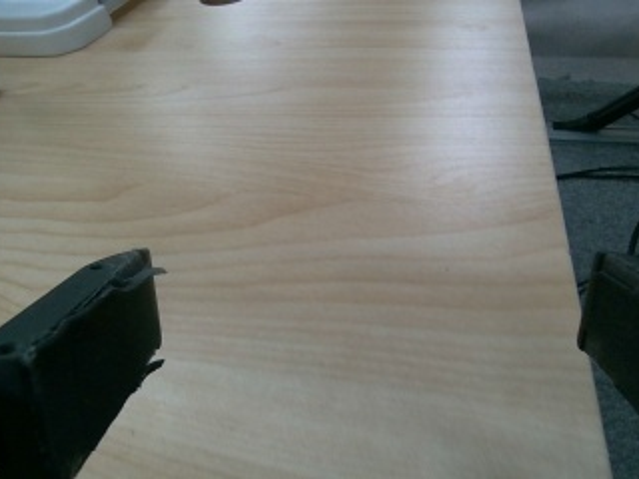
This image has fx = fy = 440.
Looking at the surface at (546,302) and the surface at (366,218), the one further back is the surface at (366,218).
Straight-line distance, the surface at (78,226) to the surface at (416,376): seventeen centimetres.
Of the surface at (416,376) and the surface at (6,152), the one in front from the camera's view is the surface at (416,376).
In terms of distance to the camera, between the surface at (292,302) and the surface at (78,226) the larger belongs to the surface at (78,226).
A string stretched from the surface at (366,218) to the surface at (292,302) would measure five centimetres.
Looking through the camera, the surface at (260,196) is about twenty centimetres away.
